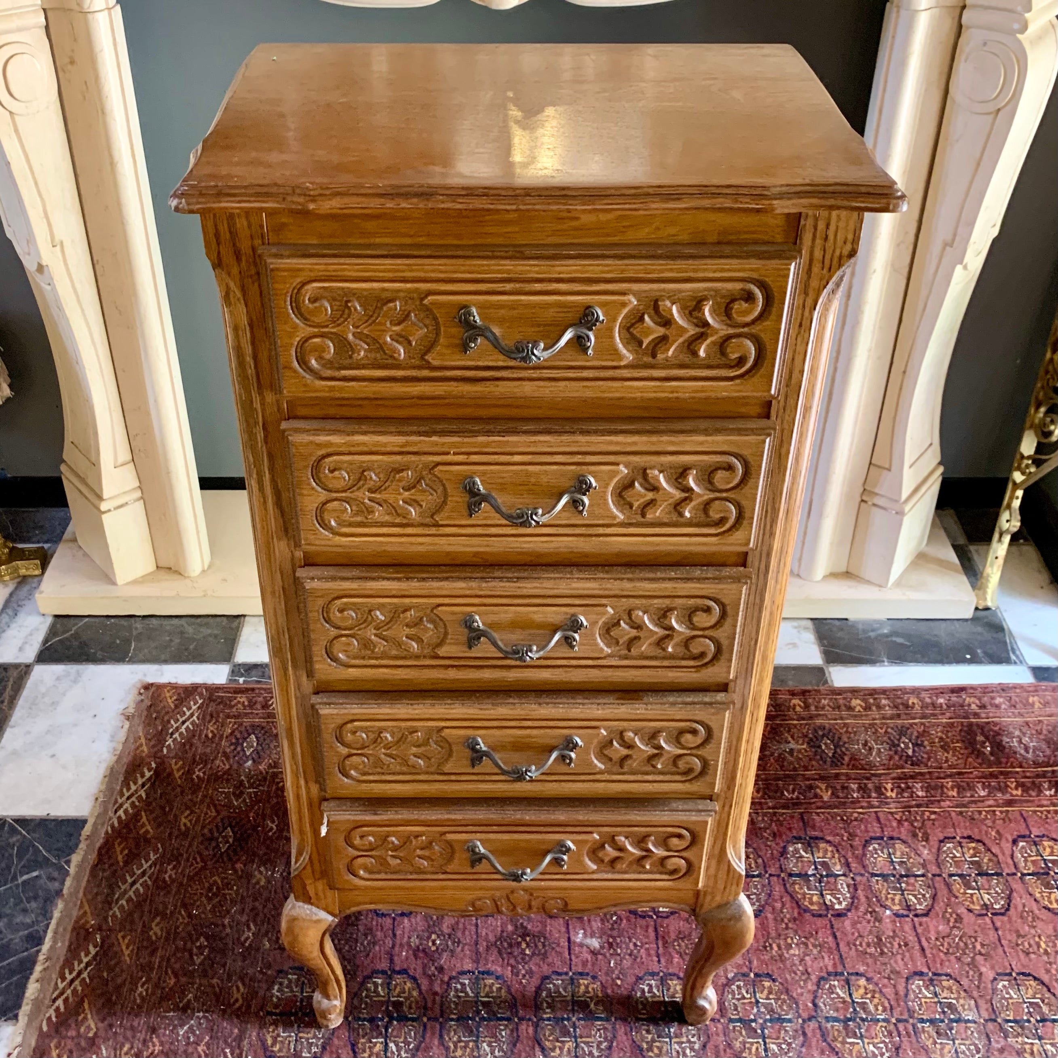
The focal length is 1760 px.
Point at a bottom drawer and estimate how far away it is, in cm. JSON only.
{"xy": [516, 853], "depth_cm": 169.6}
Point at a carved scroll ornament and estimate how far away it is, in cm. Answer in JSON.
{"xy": [700, 329], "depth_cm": 138.5}
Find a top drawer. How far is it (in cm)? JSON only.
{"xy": [531, 322], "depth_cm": 137.8}
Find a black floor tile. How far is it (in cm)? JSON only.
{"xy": [918, 641], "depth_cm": 238.9}
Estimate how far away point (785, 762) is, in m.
2.172
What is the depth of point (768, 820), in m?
2.089
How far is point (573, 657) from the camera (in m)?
1.568
